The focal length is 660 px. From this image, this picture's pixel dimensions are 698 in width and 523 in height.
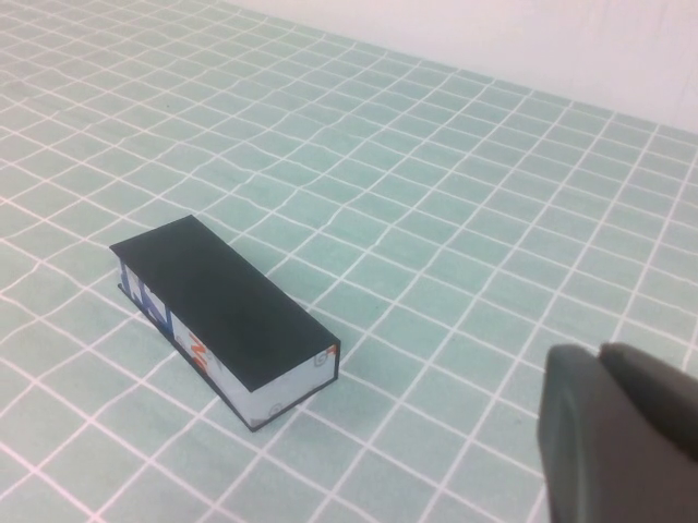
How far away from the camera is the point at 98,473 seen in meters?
0.389

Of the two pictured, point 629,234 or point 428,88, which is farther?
point 428,88

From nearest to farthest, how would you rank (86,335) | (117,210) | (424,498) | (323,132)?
(424,498)
(86,335)
(117,210)
(323,132)

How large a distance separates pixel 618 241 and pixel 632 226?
0.032 metres

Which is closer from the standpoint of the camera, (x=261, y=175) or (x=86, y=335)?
(x=86, y=335)

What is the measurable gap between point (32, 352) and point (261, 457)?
0.594 ft

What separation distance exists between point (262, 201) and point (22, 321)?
23.6 cm

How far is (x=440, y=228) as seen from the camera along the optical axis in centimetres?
60.4

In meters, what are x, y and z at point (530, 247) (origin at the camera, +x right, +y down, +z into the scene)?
(0.163, -0.025, 0.586)

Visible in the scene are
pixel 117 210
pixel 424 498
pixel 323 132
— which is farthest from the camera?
pixel 323 132

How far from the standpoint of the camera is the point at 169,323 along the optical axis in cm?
44.3

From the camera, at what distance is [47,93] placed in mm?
772

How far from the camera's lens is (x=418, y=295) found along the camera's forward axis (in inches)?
20.79

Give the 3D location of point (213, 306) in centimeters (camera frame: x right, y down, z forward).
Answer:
(-8.7, 2.0, 43.0)

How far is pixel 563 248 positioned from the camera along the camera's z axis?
587mm

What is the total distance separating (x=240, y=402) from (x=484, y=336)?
19.5 cm

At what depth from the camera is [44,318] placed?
1.586ft

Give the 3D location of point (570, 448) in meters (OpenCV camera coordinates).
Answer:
(0.035, 0.027, 0.103)

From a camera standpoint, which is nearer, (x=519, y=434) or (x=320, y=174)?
(x=519, y=434)

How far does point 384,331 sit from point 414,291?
55 millimetres

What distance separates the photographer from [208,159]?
2.228ft

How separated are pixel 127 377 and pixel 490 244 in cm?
32.3

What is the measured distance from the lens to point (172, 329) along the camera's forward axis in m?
0.444
